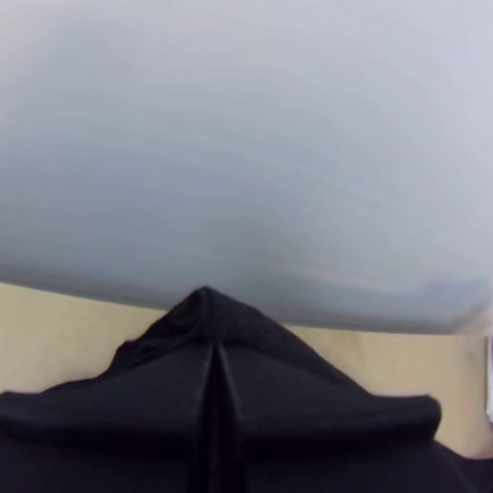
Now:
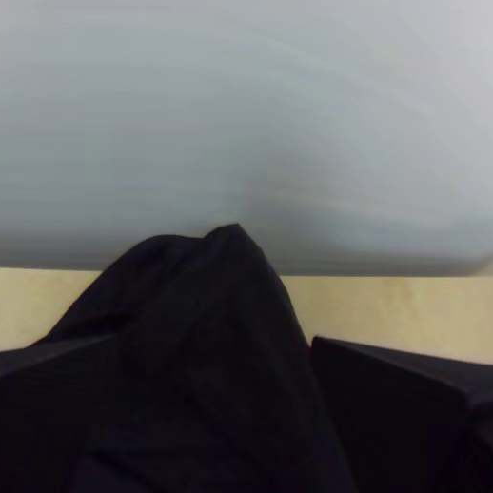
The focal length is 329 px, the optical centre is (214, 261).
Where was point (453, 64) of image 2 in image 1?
[410, 167]
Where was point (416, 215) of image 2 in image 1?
[382, 284]
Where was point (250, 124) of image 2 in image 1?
[249, 210]
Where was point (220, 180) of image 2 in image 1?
[222, 248]
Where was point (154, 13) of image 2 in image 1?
[191, 129]
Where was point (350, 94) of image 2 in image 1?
[325, 193]
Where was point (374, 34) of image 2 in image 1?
[346, 150]
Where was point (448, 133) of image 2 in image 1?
[407, 219]
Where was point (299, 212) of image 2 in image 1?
[281, 277]
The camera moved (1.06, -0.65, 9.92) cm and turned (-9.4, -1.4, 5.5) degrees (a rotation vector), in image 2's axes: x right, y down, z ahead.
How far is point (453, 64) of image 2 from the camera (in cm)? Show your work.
In image 1: (410, 167)
Lens distortion: too large to triangulate
Depth by eye ≈ 19.0 cm
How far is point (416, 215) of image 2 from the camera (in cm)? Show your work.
In image 1: (382, 284)
Lens distortion: too large to triangulate
Depth by eye ≈ 40.6 cm
